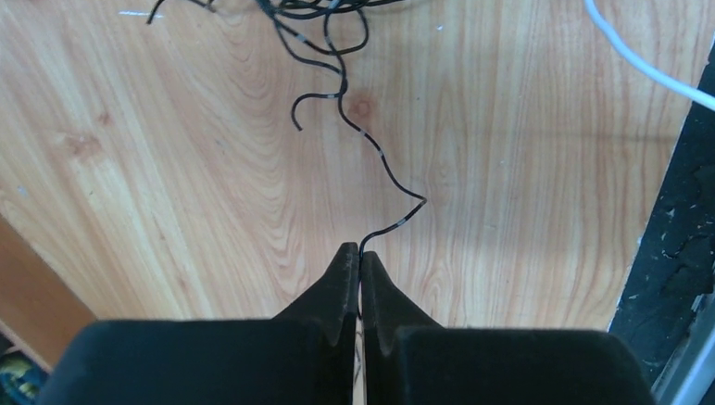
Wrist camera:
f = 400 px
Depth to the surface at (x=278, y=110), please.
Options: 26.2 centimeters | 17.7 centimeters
17.7 centimeters
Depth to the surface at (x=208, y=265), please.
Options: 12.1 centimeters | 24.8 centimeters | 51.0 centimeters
24.8 centimeters
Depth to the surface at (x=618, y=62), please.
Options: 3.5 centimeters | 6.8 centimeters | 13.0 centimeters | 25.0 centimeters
13.0 centimeters
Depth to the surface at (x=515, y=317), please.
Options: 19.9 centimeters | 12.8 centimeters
19.9 centimeters
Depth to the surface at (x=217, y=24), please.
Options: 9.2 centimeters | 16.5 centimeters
16.5 centimeters
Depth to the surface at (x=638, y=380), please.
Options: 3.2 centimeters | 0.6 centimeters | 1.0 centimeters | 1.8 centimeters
3.2 centimeters
